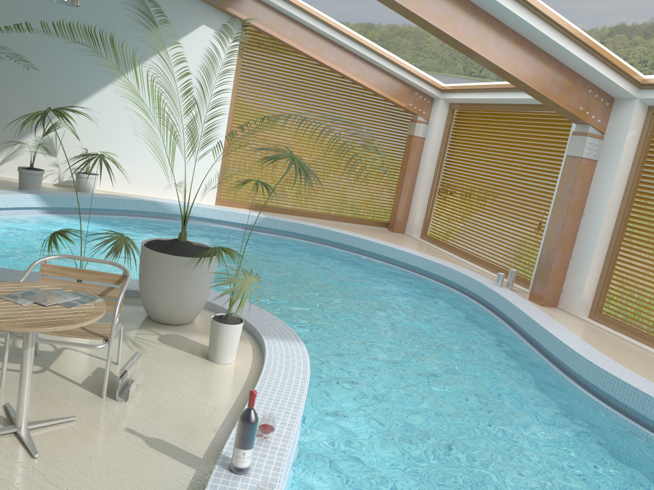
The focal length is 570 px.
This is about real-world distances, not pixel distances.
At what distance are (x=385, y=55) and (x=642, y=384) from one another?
26.3ft

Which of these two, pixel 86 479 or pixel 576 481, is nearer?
pixel 86 479

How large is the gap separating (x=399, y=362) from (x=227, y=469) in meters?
3.09

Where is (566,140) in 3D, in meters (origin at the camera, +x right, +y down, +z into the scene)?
(3.91, -1.72, 9.25)

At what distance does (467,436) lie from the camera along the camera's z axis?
14.6 ft

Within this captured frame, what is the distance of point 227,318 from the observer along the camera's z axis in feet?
14.1

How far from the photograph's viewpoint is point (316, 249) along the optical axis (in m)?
10.6

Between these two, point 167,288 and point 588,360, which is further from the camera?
point 588,360

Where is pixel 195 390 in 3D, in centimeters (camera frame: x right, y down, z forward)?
(-89, 98, 381)

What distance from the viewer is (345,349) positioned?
228 inches

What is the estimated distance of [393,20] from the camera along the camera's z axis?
17488 millimetres

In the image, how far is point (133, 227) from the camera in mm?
9509

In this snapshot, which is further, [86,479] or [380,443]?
[380,443]

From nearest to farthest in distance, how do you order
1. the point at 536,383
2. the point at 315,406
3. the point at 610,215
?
the point at 315,406 → the point at 536,383 → the point at 610,215

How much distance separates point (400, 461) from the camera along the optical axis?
3.90m

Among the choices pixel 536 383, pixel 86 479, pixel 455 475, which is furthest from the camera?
pixel 536 383

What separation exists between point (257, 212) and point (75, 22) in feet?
15.8

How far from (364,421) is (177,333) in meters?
1.69

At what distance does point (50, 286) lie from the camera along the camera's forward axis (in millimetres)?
3152

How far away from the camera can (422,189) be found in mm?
12438

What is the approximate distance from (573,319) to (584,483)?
414 centimetres

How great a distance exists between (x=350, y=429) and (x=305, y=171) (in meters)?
1.93

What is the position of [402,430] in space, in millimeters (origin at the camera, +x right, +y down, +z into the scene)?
(579, 1424, 4333)
